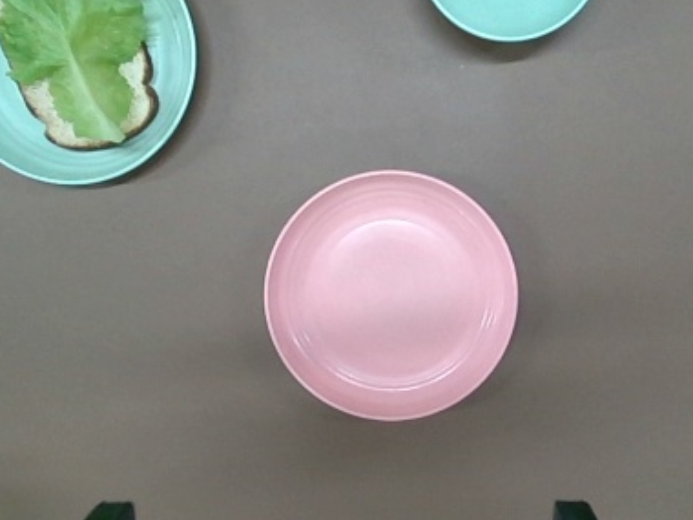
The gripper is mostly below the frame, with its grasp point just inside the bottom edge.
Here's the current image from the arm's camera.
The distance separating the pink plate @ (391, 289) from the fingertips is 41.1cm.
